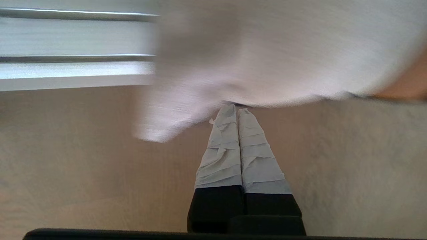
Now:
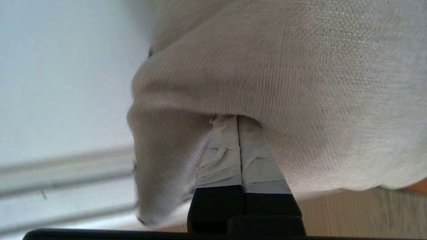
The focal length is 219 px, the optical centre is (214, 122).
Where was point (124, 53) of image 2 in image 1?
out of view
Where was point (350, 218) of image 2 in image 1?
[294, 117]
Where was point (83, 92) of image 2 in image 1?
out of view
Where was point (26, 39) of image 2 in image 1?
out of view
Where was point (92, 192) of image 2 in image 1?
[62, 38]
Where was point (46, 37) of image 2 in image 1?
out of view
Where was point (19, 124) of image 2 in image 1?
out of view
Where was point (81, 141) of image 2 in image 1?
out of view
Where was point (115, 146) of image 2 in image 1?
out of view
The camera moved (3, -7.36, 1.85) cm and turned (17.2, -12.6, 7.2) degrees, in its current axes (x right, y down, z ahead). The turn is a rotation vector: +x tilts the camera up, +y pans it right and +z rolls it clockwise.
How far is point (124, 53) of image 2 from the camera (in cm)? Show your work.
Same point in image 1: out of view, so can't triangulate
Estimated depth ≈ 22.3 cm
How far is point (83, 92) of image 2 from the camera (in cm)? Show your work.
Same point in image 1: out of view, so can't triangulate
Estimated depth ≈ 22.2 cm
